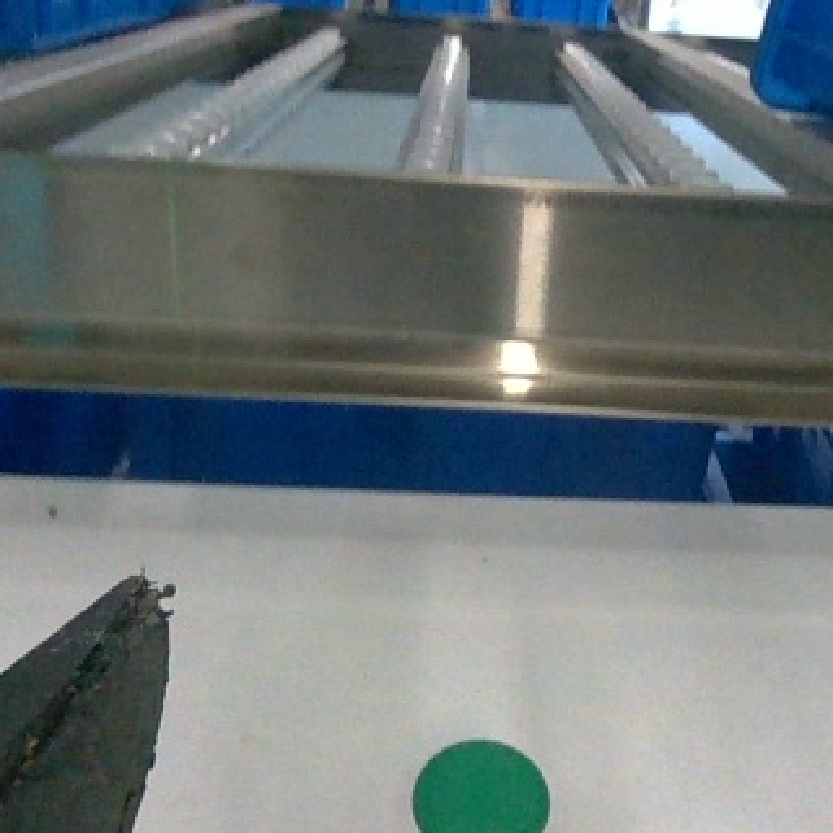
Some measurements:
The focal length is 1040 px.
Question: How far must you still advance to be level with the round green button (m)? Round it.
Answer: 0.11 m

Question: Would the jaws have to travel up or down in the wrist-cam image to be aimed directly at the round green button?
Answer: down

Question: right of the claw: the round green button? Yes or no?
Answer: no

